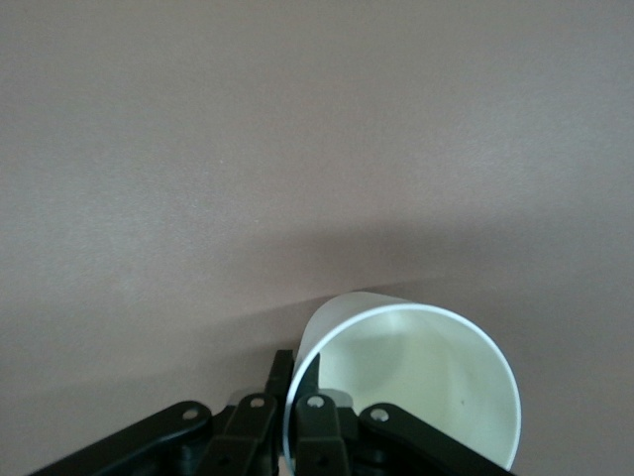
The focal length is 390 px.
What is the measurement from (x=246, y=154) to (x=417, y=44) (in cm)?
11.2

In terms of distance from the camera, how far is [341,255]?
0.683 feet

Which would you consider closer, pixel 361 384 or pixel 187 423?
pixel 187 423

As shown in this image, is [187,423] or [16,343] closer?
[187,423]

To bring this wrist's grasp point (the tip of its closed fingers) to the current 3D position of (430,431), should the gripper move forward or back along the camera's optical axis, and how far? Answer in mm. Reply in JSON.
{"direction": "back", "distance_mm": 61}

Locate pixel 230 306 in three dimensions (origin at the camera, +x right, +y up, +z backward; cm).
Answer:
(-4.8, -3.4, -20.4)

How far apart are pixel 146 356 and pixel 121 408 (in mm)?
30

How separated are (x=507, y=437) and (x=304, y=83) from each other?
7.31 inches

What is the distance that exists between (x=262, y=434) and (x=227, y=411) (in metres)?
0.026

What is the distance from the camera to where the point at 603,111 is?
220 millimetres

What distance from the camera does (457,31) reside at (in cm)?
21.2

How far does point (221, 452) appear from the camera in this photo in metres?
0.089

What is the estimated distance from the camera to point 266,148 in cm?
20.4

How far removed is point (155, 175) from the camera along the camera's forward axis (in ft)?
0.656

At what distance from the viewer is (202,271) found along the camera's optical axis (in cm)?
20.2

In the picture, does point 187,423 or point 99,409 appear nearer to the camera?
point 187,423

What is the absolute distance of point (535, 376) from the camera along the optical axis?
21.8 centimetres

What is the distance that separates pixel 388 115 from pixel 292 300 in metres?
0.113

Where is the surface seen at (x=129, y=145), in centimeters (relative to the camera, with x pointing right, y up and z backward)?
(-9.9, 5.1, -19.9)

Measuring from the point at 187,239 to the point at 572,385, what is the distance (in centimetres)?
23.1

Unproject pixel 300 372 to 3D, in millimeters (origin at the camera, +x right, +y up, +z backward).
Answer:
(-6, -42, -125)

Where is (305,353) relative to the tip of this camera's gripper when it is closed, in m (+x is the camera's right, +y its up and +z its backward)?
(0.005, 0.023, 0.029)

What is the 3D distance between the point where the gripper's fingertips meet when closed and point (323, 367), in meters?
0.040

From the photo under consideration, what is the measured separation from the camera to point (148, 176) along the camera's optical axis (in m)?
0.200

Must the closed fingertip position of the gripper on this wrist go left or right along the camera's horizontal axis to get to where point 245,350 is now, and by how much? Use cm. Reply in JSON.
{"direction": "left", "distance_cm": 3.0}
